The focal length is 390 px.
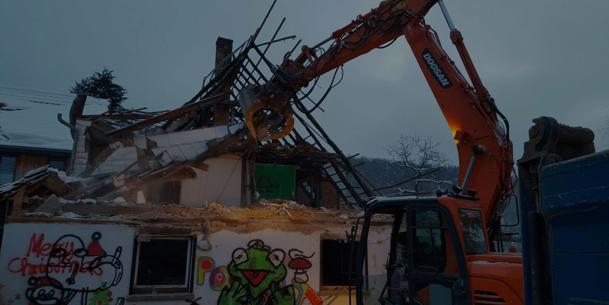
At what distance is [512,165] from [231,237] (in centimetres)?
573

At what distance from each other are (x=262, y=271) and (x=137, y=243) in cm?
270

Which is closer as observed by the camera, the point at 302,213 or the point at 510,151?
the point at 510,151

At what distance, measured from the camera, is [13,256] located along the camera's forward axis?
7.30 m

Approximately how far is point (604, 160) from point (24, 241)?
8809mm

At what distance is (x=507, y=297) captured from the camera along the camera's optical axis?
3820 millimetres

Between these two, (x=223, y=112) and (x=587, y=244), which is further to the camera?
(x=223, y=112)

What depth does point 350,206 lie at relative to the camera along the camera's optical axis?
14445 millimetres

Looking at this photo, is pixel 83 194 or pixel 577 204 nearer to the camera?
pixel 577 204

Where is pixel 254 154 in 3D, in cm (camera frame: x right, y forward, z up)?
(-165, 1288, -6)

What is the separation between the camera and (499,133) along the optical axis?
20.8 feet

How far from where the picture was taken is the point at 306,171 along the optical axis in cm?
1573

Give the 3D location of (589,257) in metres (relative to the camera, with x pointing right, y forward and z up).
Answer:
(1.77, 2.44, -0.65)

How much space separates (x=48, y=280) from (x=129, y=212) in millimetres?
1828

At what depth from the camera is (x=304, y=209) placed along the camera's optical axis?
963cm

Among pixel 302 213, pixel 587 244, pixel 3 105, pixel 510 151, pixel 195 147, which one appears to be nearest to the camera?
pixel 587 244

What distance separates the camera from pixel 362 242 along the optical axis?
5.04 m

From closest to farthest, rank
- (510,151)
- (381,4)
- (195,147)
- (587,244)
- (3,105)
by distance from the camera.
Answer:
(587,244) < (510,151) < (381,4) < (195,147) < (3,105)

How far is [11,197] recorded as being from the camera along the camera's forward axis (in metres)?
7.45

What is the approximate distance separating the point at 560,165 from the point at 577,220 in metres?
0.38

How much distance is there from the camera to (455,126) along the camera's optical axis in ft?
22.2

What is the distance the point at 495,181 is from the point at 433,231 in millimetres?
2249

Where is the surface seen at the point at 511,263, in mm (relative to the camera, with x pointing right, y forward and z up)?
(2103, 4000, -1120)
